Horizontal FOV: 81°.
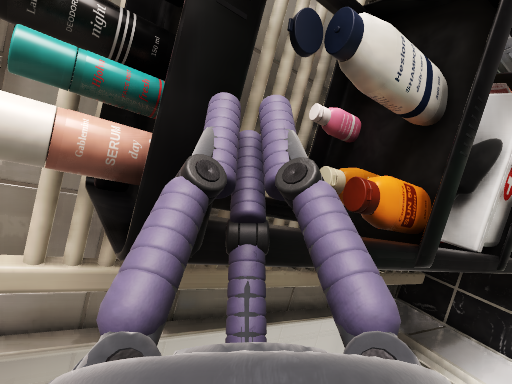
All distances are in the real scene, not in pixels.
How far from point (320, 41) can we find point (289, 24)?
0.034m

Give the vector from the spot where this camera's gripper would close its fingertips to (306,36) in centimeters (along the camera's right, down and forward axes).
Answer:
(5.0, -12.0, 15.2)

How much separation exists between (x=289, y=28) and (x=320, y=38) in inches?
1.30

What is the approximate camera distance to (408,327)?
0.799 meters

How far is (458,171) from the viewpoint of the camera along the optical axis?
33.7cm

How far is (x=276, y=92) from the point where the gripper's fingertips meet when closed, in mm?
369

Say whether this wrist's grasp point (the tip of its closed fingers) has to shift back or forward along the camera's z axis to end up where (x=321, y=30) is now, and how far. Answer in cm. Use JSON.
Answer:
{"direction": "forward", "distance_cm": 15.9}

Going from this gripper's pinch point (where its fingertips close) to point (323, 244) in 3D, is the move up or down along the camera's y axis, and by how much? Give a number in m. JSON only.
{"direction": "down", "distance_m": 0.037}

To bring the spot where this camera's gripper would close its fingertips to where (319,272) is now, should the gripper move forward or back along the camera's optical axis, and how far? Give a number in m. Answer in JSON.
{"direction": "back", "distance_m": 0.054}

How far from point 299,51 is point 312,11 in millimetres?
41

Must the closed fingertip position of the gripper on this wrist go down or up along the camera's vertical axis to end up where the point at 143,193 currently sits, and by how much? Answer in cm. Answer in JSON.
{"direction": "down", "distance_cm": 2.5}

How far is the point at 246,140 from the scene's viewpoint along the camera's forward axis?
13.4 cm

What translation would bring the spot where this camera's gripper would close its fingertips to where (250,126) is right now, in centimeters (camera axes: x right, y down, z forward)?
(-0.6, -7.4, 32.6)

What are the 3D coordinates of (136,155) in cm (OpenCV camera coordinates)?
(-6.5, -2.0, 16.3)

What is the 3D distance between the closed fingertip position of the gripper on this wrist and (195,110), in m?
0.044

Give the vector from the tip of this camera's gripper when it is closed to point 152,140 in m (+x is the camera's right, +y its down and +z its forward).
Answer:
(-0.048, -0.001, 0.020)

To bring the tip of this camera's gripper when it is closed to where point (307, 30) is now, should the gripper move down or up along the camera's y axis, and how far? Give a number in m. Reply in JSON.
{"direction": "up", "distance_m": 0.126}

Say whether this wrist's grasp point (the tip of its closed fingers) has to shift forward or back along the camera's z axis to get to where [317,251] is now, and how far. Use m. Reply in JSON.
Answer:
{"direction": "back", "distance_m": 0.053}

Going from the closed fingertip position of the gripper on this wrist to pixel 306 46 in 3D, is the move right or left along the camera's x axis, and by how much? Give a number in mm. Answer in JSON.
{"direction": "right", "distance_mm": 50}

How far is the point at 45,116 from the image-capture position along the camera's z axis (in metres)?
0.141
